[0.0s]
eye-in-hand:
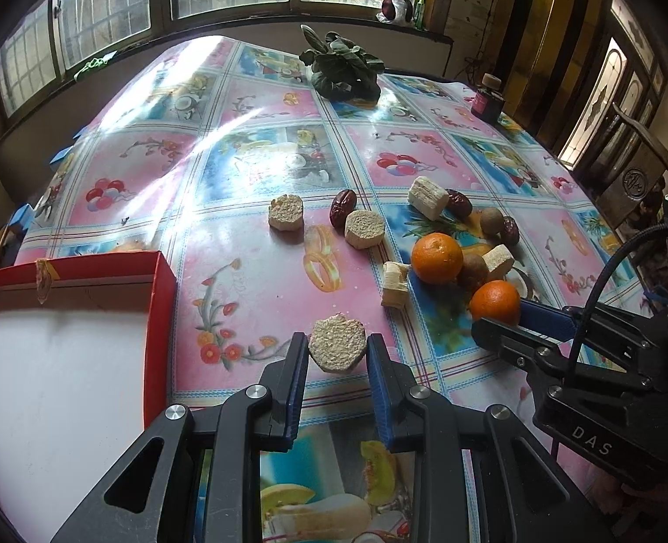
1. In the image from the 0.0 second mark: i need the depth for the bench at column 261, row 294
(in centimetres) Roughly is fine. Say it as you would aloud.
Sixteen centimetres
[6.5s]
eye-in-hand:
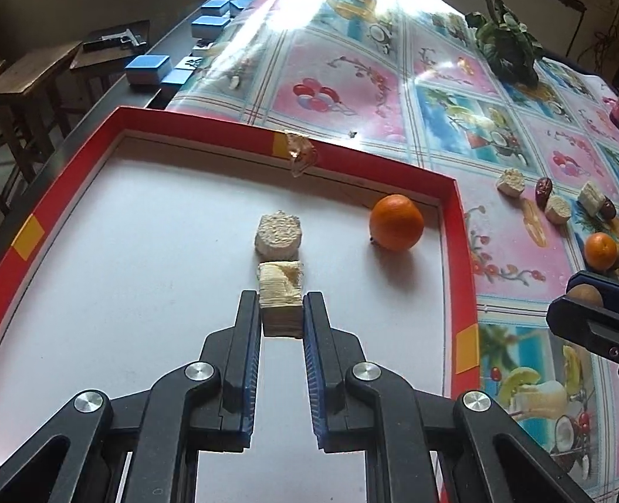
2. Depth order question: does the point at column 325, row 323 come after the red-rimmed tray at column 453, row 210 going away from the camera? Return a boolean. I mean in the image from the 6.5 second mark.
False
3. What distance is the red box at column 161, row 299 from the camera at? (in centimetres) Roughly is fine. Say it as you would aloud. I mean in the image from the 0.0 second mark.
Thirteen centimetres
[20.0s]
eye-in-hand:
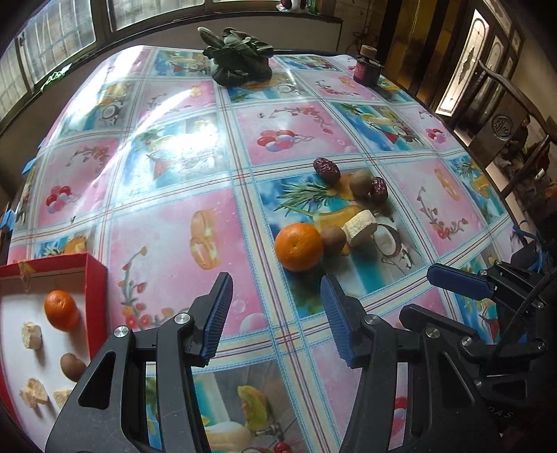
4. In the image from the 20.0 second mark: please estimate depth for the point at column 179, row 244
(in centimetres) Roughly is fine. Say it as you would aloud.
Sixteen centimetres
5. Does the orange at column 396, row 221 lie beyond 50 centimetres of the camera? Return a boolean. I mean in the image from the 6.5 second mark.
False
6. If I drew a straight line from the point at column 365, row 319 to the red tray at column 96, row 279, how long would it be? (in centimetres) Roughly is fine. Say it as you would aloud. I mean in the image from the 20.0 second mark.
Eighteen centimetres
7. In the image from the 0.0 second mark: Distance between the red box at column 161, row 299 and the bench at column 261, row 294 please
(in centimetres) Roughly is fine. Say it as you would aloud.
Six centimetres
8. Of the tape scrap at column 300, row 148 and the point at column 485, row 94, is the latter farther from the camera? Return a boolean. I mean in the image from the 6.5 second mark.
True
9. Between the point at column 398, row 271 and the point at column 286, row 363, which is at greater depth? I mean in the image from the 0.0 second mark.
The point at column 398, row 271
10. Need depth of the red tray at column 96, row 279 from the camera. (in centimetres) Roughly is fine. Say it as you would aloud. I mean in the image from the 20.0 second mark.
Twelve centimetres
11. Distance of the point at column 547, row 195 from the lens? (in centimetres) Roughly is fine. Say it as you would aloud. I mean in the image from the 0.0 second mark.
Twenty-seven centimetres
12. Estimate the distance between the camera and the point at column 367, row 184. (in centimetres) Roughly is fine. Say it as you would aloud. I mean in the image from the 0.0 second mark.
Twenty-two centimetres
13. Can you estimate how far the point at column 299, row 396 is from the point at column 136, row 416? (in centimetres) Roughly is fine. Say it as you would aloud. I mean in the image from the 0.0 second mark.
Ten centimetres
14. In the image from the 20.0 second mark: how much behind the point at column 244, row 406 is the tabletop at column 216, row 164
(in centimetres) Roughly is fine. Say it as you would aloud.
Ten centimetres
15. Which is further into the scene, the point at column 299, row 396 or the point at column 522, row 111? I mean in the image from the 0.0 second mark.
The point at column 522, row 111
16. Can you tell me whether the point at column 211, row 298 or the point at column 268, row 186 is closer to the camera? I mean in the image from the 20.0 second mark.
The point at column 211, row 298
